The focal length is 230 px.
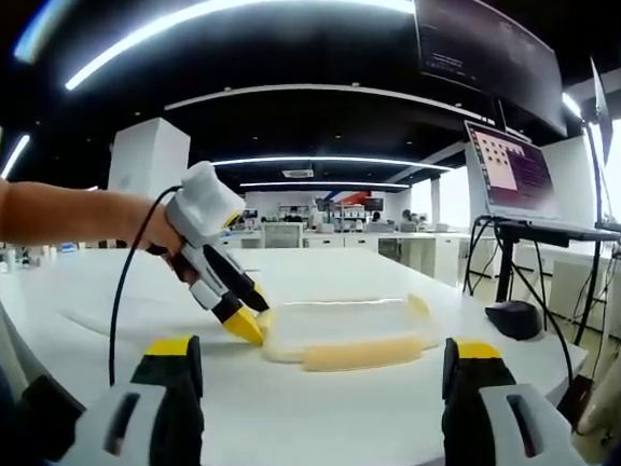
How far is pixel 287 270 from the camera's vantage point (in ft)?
2.101

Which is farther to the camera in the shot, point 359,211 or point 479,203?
point 359,211

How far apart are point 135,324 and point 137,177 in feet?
10.851

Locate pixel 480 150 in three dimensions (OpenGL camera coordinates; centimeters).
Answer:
(37.6, 19.1, -38.2)

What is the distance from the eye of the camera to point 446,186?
15.745 feet

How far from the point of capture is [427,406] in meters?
0.111

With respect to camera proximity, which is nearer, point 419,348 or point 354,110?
point 419,348

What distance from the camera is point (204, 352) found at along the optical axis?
0.194 m

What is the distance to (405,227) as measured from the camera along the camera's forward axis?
4.109 metres

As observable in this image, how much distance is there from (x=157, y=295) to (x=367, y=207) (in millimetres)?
4849

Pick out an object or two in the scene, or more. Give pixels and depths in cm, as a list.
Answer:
- box (342, 327): 25.6 cm

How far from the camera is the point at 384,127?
3.517 m

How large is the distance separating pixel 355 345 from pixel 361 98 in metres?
3.281

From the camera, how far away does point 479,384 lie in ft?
0.175

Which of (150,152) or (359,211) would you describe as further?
(359,211)

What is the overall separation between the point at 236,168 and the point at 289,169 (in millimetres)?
1249

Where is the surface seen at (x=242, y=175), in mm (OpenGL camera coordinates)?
(-1576, 1331, -4975)

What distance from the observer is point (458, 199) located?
4.414 m
